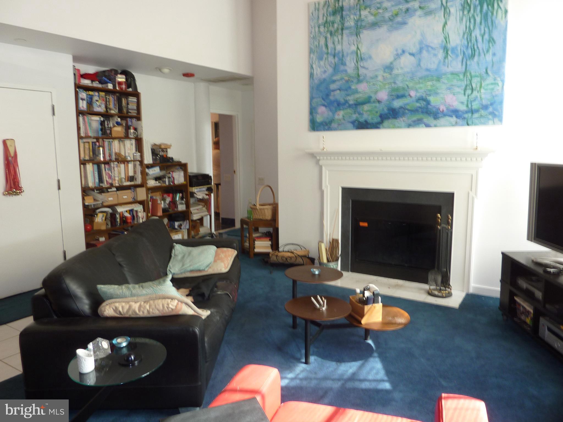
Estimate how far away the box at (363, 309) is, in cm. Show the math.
Opposite edges: (351, 310), (382, 310)
Real size ≈ 22.2 cm
Size in pixels = 382 - 351 = 31 px
Focal length ≈ 410 px
Distance from the camera = focal length * real size / size in pixels = 410 * 22.2 / 31 = 293.6 cm
